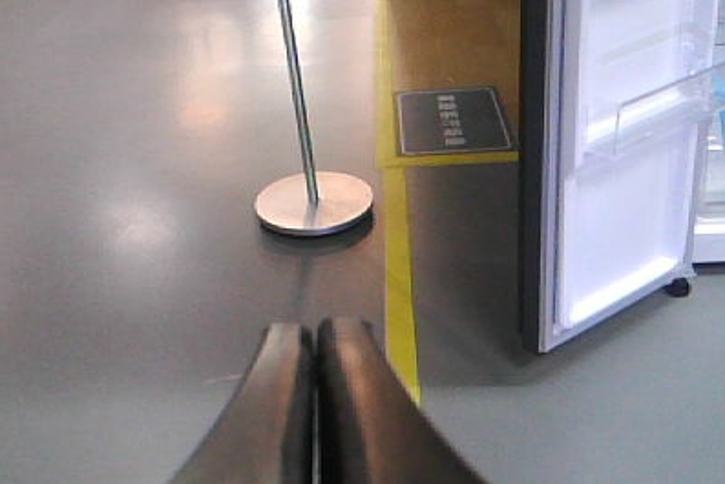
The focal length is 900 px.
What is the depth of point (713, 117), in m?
1.59
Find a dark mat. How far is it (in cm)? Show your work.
Pixel: (453, 119)
Edges: (398, 122), (504, 119)
Apparent size = sqrt((504 - 398)**2 + (122 - 119)**2) = 106 px
Real size ~ 28.7 cm
Distance from the camera = focal length * real size / apparent size = 900 * 28.7 / 106 = 243.7 cm
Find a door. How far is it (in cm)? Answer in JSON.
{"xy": [643, 35], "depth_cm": 132.1}
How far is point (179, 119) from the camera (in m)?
2.69
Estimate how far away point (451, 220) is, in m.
1.97
